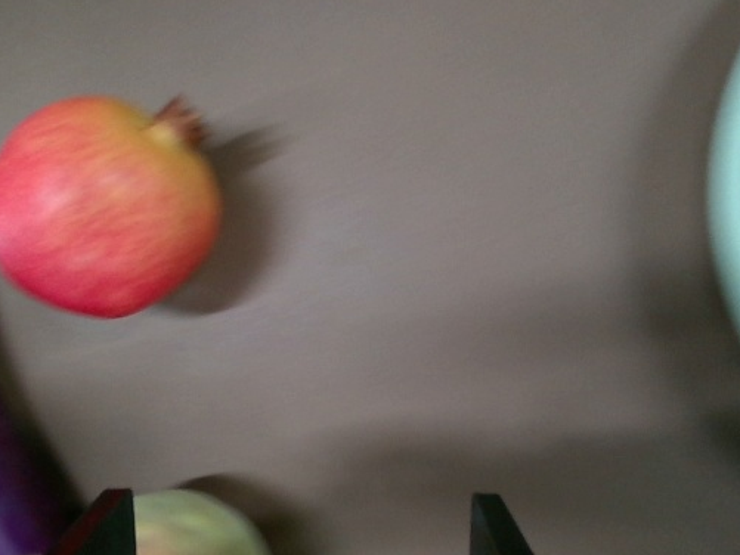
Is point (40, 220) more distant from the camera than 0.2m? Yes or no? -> No
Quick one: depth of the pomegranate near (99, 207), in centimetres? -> Roughly 17.4cm
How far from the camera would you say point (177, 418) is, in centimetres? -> Roughly 24.6cm
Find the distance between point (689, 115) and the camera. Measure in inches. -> Roughly 8.3in
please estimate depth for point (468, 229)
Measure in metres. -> Roughly 0.226m
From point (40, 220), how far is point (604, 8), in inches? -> Roughly 8.3in
